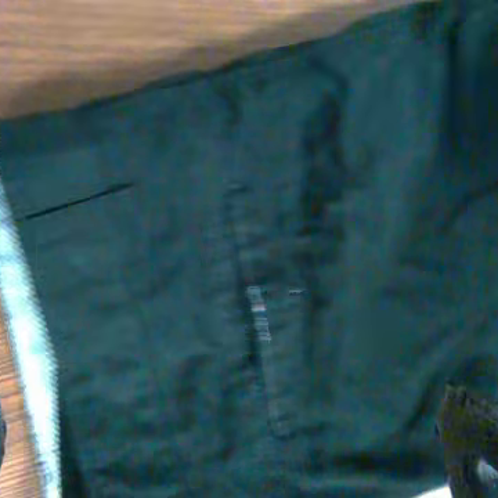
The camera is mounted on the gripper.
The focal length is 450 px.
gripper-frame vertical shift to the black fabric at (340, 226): Down 3.5 centimetres
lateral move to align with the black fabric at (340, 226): Right 7.1 centimetres
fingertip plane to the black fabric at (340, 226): 18.0 centimetres
